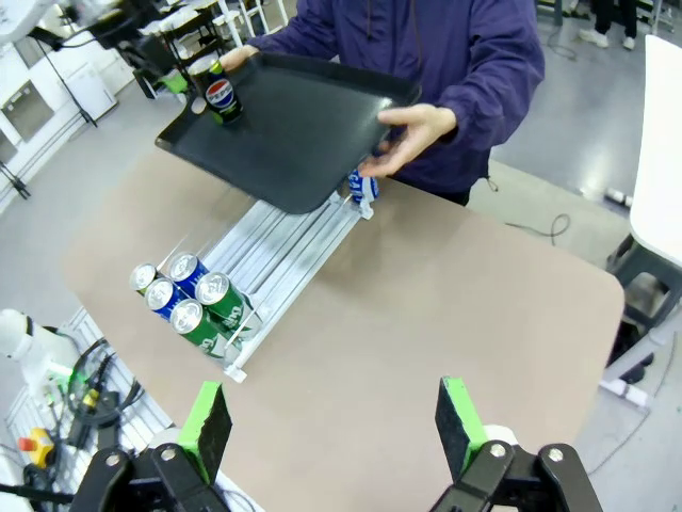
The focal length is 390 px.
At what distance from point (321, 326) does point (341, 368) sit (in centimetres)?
7.7

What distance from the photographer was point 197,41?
2.625 m

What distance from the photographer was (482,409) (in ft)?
1.591

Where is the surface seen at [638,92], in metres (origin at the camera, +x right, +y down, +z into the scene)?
(2.190, -1.283, 2.034)

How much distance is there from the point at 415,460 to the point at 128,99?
4124 mm

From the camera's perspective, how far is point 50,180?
2880mm

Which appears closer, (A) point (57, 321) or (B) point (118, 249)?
(B) point (118, 249)

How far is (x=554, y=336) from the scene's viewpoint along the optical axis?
51.3 cm

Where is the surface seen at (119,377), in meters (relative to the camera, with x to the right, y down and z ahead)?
(-0.533, 0.266, 0.796)

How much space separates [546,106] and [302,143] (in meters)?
2.188

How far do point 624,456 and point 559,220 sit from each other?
3.631 feet

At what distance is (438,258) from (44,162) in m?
4.309

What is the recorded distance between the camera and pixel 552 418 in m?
0.453

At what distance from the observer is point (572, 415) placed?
0.447 meters

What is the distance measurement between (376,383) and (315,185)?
0.949 ft

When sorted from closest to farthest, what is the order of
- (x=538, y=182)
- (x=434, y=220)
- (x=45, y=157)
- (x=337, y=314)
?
(x=337, y=314) < (x=434, y=220) < (x=538, y=182) < (x=45, y=157)

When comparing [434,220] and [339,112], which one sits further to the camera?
[434,220]

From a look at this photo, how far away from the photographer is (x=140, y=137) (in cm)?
277.0

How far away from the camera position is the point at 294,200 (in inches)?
19.43

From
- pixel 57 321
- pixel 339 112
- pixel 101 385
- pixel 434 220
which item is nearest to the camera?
pixel 339 112

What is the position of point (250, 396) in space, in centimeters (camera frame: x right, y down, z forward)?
(-14.1, 20.0, 56.3)

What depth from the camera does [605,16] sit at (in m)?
2.212

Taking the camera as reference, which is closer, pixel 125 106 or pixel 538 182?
pixel 538 182
